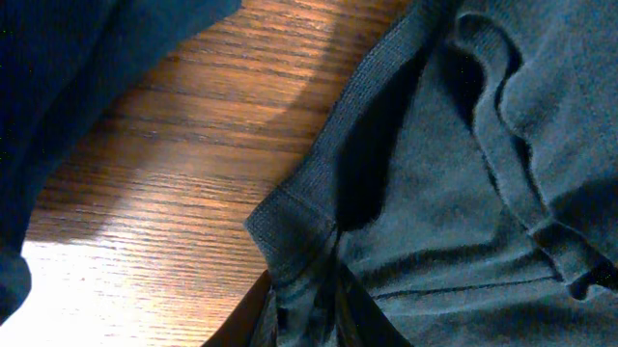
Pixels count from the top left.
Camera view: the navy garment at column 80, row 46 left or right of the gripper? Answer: It's left for the navy garment at column 80, row 46.
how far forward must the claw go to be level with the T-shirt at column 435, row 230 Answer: The T-shirt at column 435, row 230: 0.01 metres.
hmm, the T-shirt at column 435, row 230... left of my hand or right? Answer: Going by the photo, right.
